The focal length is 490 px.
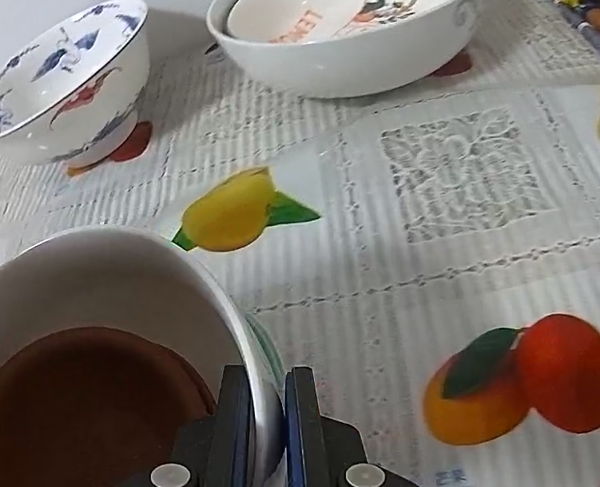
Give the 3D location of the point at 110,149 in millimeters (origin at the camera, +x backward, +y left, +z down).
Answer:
(-371, 151, -76)

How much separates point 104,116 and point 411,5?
0.248m

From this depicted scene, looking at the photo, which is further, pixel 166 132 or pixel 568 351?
pixel 166 132

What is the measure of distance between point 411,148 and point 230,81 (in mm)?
184

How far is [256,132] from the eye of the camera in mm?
326

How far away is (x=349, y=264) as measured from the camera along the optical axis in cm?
23.9

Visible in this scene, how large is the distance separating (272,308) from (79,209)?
18.6 cm

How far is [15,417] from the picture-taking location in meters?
0.117

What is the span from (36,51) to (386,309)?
1.292ft

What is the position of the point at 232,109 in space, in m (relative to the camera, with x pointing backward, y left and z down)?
(-0.352, 0.049, -0.099)

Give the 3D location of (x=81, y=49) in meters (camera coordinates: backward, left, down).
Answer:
(-0.404, 0.201, -0.184)

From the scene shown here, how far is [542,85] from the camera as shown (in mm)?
278

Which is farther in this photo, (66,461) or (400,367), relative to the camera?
(400,367)

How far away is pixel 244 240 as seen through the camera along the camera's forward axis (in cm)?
26.4

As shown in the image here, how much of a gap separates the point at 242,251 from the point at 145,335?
0.375ft

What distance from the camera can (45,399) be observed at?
4.82 inches

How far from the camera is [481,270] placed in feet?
0.709

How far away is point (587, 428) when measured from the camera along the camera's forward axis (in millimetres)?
159

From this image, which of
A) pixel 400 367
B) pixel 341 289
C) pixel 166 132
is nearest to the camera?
pixel 400 367

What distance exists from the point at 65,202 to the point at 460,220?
0.282 metres

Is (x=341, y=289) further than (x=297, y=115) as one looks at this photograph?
No

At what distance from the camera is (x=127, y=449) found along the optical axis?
12.0 centimetres

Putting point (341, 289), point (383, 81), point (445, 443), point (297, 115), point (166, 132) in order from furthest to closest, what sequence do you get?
point (166, 132) > point (297, 115) > point (383, 81) > point (341, 289) > point (445, 443)
